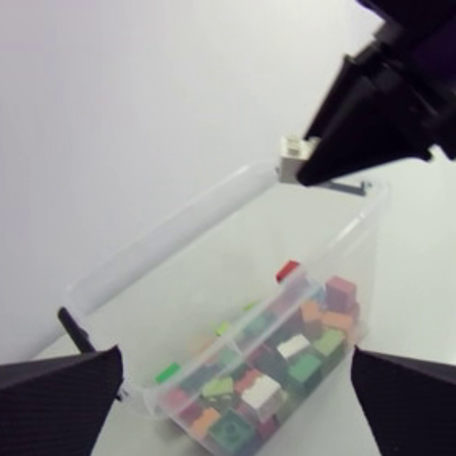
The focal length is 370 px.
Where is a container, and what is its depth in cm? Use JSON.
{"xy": [235, 338], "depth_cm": 21.8}
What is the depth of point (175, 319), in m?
0.398
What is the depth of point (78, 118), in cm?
49.6
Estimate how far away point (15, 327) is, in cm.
52.3
